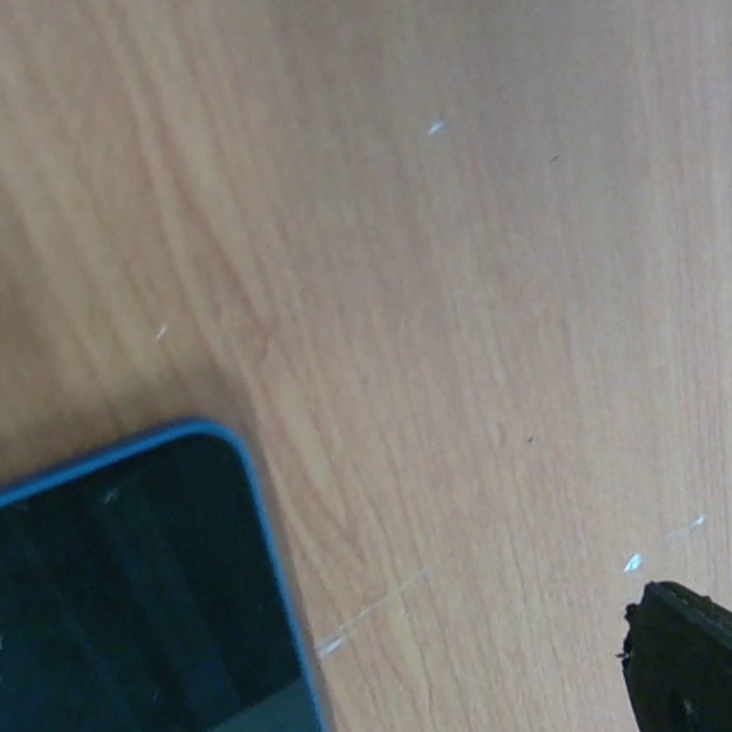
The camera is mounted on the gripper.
Does the end effector need a leftward or rightward shift to align with the phone at [126, 626]?
Answer: Left.
What forward distance along the tool axis separates the fingertips from the phone at [126, 626] (cm)? Roughly is fine.
Answer: 3 cm.
The phone at [126, 626]: does the gripper go up or down in its camera picture to point straight at it?
Answer: Down.
